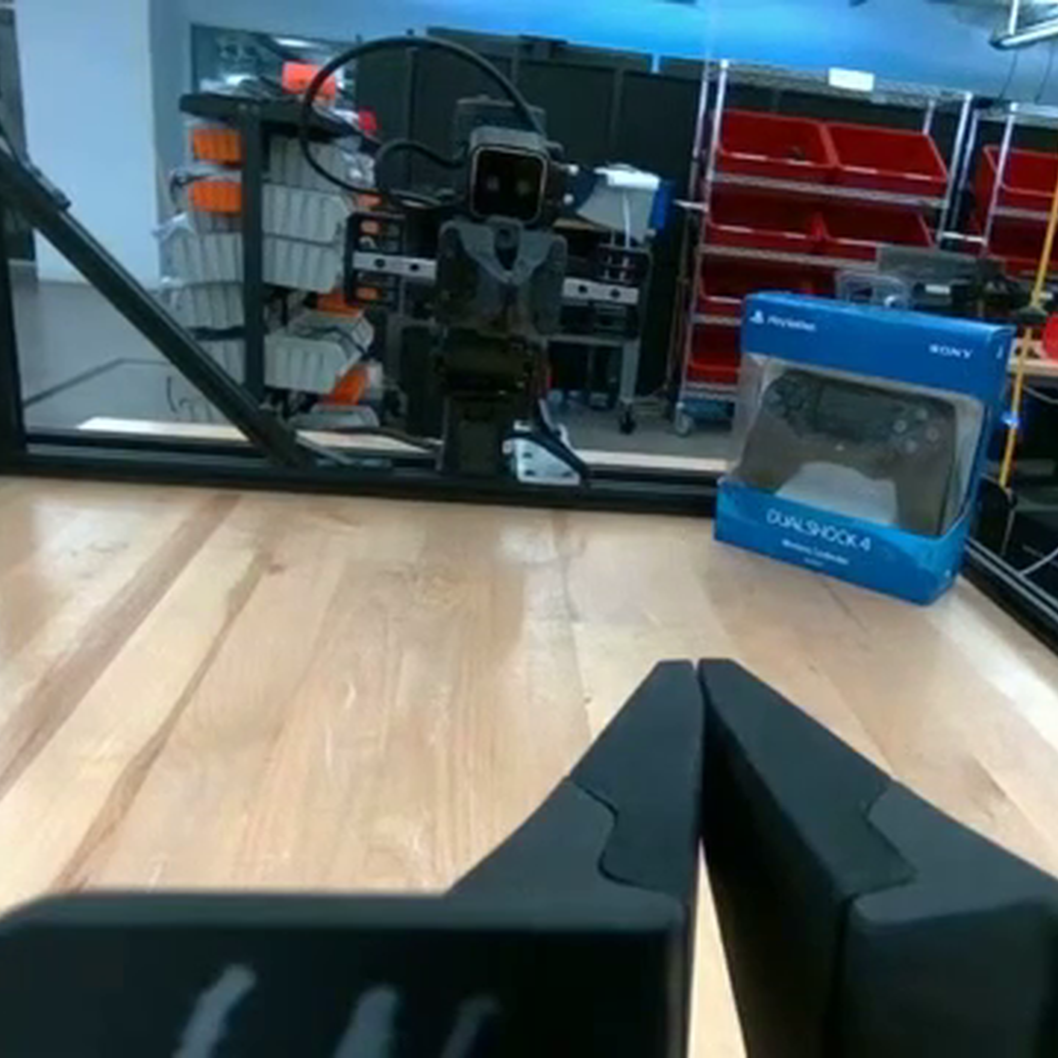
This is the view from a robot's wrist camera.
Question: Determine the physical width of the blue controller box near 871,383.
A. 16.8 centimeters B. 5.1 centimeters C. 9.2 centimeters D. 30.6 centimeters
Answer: A

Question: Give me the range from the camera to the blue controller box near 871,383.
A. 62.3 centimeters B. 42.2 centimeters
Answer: A

